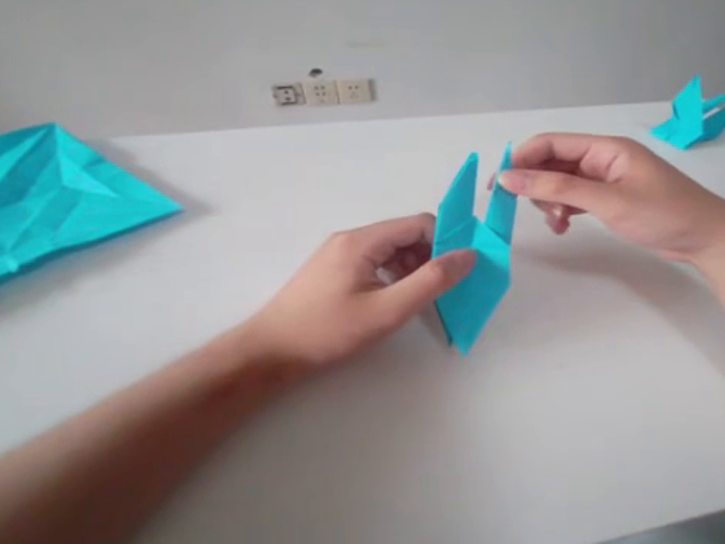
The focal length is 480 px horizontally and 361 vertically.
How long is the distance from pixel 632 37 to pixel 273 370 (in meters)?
1.625

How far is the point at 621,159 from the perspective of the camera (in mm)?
230

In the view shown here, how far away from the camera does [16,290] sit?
353 mm

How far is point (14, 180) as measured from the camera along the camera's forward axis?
0.429 metres

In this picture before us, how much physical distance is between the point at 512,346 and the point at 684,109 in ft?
1.127

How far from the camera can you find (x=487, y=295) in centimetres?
26.3

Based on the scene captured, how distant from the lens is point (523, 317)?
0.985 feet

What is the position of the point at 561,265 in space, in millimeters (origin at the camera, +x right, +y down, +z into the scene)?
(142, -4, 324)

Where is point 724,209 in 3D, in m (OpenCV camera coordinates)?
(0.188, -0.040, 0.216)

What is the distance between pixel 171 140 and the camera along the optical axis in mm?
465

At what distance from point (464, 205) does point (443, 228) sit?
21mm

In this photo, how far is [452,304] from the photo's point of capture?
10.63 inches

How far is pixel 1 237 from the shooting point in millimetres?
387

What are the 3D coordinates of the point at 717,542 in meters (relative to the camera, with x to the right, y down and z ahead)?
(0.292, 0.294, 0.387)

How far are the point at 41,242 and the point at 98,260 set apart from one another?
0.049 meters

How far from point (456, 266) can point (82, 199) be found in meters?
0.318

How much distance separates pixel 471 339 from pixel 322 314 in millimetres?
85

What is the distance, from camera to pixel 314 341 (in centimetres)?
25.1
